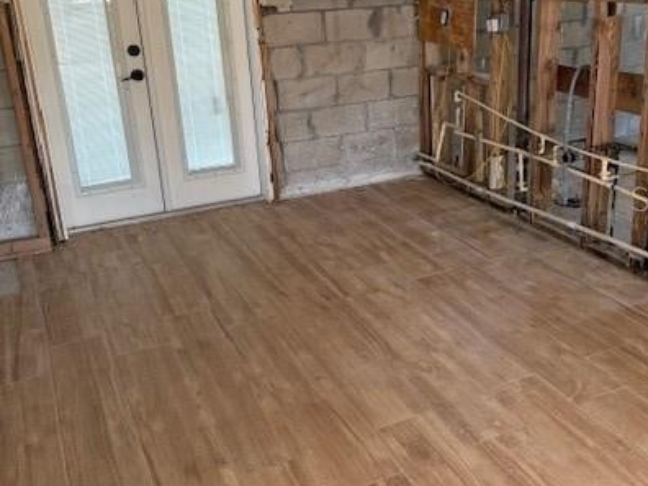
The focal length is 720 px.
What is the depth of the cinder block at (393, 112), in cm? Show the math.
Edge pixels: (368, 112), (419, 112)
Real size ≈ 35.8 cm
Size in the image = 419 - 368 = 51 px
Depth = focal length · real size / size in the image = 720 · 35.8 / 51 = 505.4 cm
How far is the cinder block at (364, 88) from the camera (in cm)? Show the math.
Edge pixels: (338, 90), (390, 84)
Real size ≈ 36.2 cm
Size in the image = √((390 - 338)² + (90 - 84)²) = 52 px
Depth = focal length · real size / size in the image = 720 · 36.2 / 52 = 501.2 cm
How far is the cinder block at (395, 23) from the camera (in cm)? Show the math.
Edge pixels: (369, 23), (416, 23)
Real size ≈ 31.8 cm
Size in the image = 416 - 369 = 47 px
Depth = focal length · real size / size in the image = 720 · 31.8 / 47 = 487.1 cm
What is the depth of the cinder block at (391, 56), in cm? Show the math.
Edge pixels: (364, 55), (418, 53)
Real size ≈ 37.2 cm
Size in the image = √((418 - 364)² + (55 - 53)²) = 54 px
Depth = focal length · real size / size in the image = 720 · 37.2 / 54 = 496.0 cm
